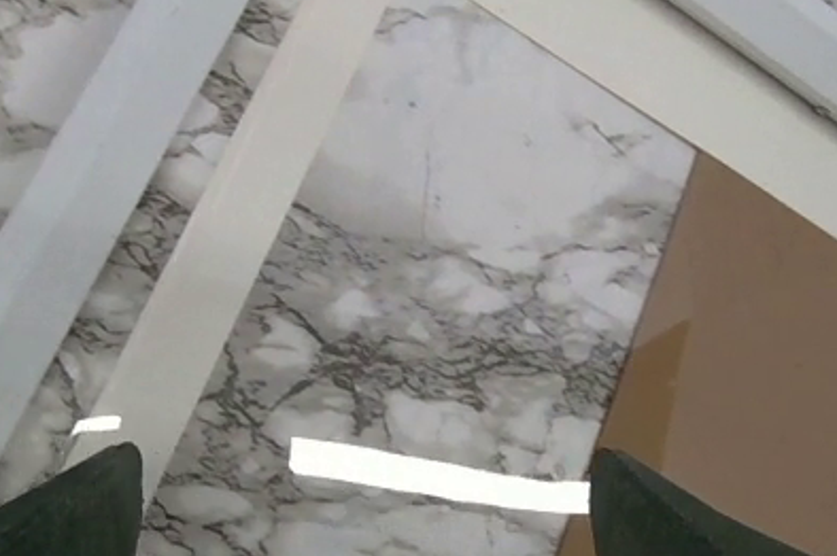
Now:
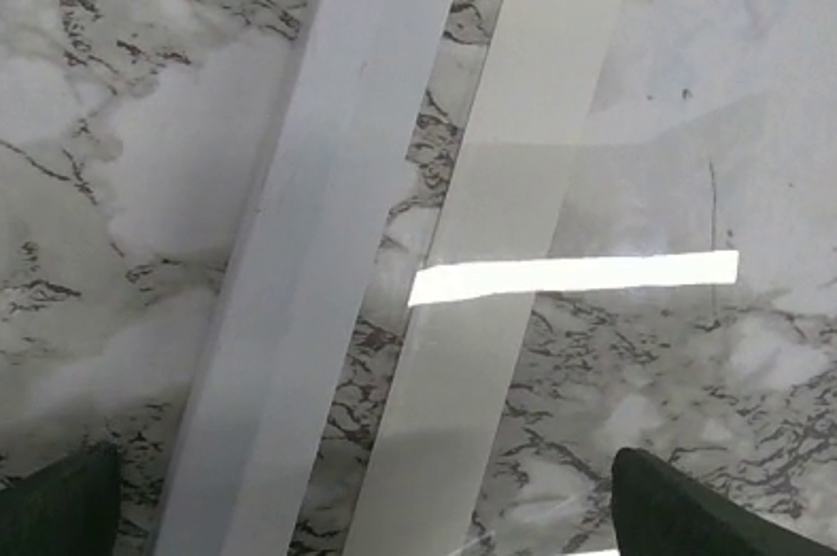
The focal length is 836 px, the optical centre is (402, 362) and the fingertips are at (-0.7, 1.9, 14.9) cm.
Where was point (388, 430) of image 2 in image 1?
[171, 270]
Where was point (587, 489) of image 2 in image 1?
[314, 348]
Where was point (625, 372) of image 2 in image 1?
[351, 272]
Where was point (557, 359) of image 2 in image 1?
[301, 252]
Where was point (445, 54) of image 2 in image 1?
[245, 43]
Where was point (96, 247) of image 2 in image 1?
out of view
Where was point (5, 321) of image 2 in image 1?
out of view
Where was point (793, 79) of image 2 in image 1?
[490, 113]
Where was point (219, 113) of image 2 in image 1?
[91, 48]
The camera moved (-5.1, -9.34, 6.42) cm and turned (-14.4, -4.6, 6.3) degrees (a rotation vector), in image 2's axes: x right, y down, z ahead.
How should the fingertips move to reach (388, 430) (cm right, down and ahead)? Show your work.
Same point in image 1: (171, 270)
Lens distortion: small
Corrected for the turn = (171, 270) rotated by (14.4, 4.6, -6.3) degrees = (210, 75)
Shift in y = 75 - 430 = -355 px
Pixels from centre = 75 - 362 = -287 px
Depth = (focal length * move down - pixels from centre * move ahead) / shift = (836 * (-9.34) - (-287) * 6.42) / (-355) = (-7808.24 - (-1842.54)) / (-355) = -5965.7 / (-355) = 16.8 cm
Right of the camera = (x - centre x) * depth / focal length = (388 - 402) * 16.8 / 836 = -0.3 cm
Down from the camera = (y - centre y) * depth / focal length = (430 - 362) * 16.8 / 836 = 1.4 cm
Offset = (right, down, depth) - fingertips = (-0.3, 1.4, 16.8) - (-0.7, 1.9, 14.9) = (0.4, -0.5, 1.9) cm
If I closed now, would that point be between the fingertips? no
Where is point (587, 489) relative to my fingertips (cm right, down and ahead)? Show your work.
Same point in image 1: (314, 348)
Lens distortion: small
Corrected for the turn = (314, 348) rotated by (14.4, 4.6, -6.3) degrees = (367, 140)
Shift in y = 140 - 489 = -349 px
Pixels from centre = 140 - 362 = -222 px
Depth = (focal length * move down - pixels from centre * move ahead) / shift = (836 * (-9.34) - (-222) * 6.42) / (-349) = (-7808.24 - (-1425.24)) / (-349) = -6383 / (-349) = 18.3 cm
Right of the camera = (x - centre x) * depth / focal length = (587 - 402) * 18.3 / 836 = 4.0 cm
Down from the camera = (y - centre y) * depth / focal length = (489 - 362) * 18.3 / 836 = 2.8 cm
Offset = (right, down, depth) - fingertips = (4.0, 2.8, 18.3) - (-0.7, 1.9, 14.9) = (4.7, 0.9, 3.4) cm
If I closed now, would that point be between the fingertips? no
